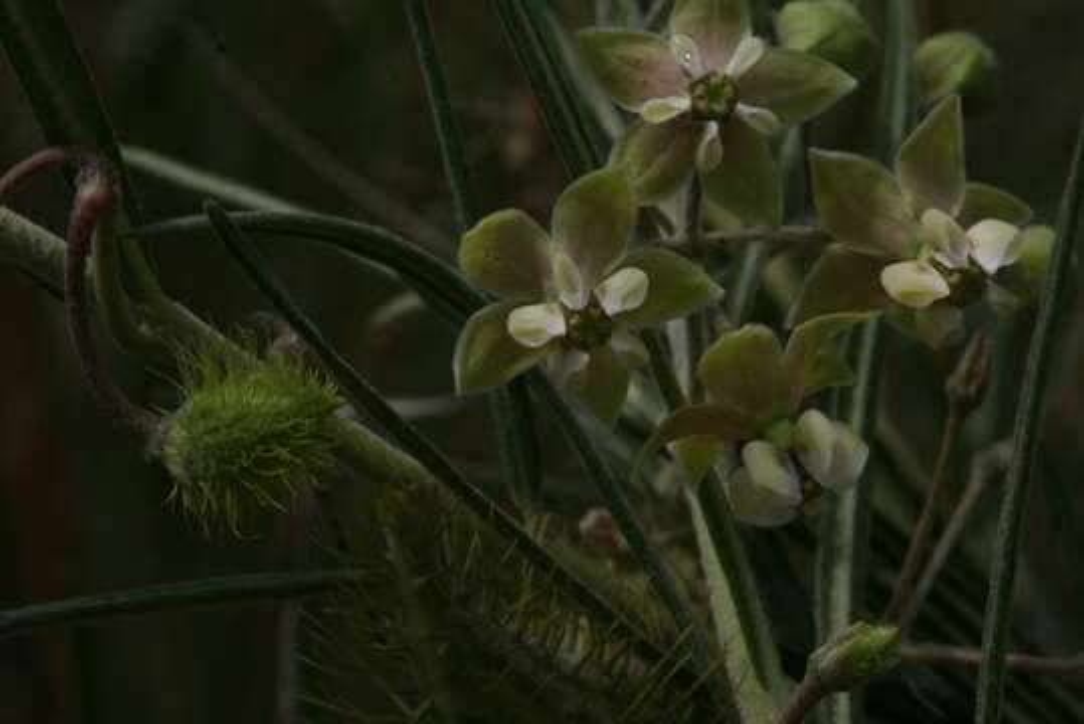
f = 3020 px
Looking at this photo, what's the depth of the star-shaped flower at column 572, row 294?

Approximately 8.6 inches

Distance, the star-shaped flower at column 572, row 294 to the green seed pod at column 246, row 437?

Approximately 1.1 inches

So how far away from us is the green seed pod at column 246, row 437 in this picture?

Approximately 8.0 inches

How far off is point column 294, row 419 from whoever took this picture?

Approximately 8.1 inches

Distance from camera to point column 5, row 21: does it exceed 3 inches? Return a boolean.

True

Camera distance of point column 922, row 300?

Approximately 8.7 inches

